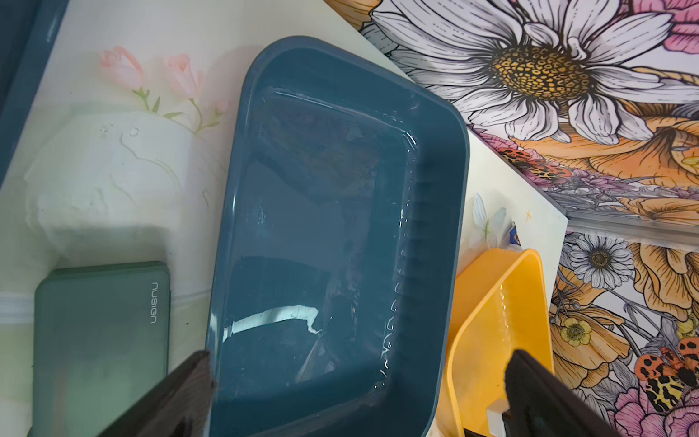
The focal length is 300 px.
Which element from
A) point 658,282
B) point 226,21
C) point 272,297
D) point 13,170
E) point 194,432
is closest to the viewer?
point 194,432

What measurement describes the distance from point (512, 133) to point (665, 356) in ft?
1.771

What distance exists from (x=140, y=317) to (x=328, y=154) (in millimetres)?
195

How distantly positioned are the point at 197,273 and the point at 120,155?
3.88 inches

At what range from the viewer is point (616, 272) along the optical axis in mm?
658

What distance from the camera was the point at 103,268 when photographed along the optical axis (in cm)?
21.5

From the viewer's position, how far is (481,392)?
542 millimetres

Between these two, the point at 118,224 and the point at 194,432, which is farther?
the point at 118,224

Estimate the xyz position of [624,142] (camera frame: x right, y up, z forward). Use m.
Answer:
(0.347, 0.091, 0.361)

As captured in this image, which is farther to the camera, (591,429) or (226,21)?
(226,21)

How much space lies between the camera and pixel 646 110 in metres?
0.293

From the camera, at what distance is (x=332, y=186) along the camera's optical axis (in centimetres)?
31.6

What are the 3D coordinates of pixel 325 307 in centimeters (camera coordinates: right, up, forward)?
(-2.5, -8.7, 33.2)

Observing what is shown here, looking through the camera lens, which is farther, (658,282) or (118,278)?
(658,282)

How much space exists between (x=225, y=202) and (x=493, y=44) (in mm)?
275

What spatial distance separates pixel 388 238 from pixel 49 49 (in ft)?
1.017

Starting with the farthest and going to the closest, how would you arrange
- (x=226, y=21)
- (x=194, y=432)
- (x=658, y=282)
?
1. (x=658, y=282)
2. (x=226, y=21)
3. (x=194, y=432)

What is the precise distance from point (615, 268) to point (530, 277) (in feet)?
1.187

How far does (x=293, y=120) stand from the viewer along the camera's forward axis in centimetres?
28.3

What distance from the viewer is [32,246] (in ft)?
0.662

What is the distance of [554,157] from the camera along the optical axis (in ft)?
1.540

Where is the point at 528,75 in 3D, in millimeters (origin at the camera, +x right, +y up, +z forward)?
(190, 142, 303)

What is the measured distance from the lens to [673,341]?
57.5 cm
